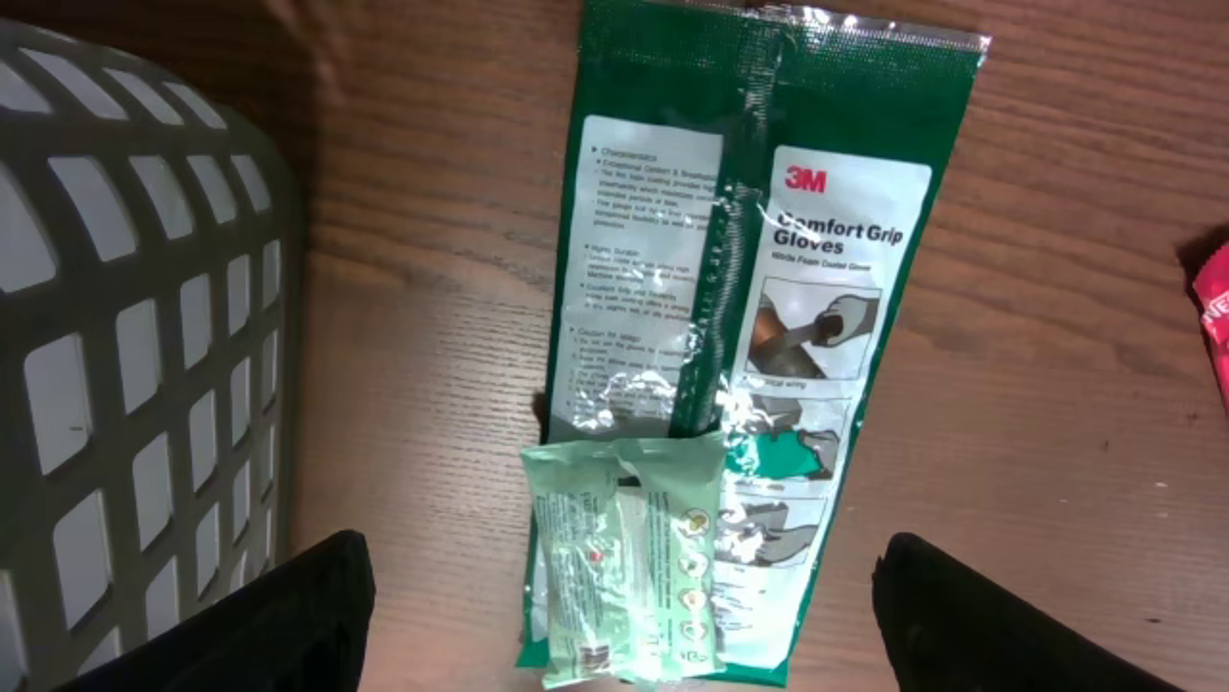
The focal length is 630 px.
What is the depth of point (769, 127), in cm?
22.4
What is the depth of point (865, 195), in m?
0.231
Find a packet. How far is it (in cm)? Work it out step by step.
Pixel: (625, 491)
Edges: (549, 566), (714, 555)
Apparent size = √((714 - 549)² + (566 - 555)²) = 165 px
Real size ≈ 6.9 cm
Distance = focal length · real size / apparent size = 630 · 6.9 / 165 = 26.3 cm
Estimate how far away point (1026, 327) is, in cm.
26.1
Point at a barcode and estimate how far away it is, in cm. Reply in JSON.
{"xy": [596, 654], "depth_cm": 27.7}
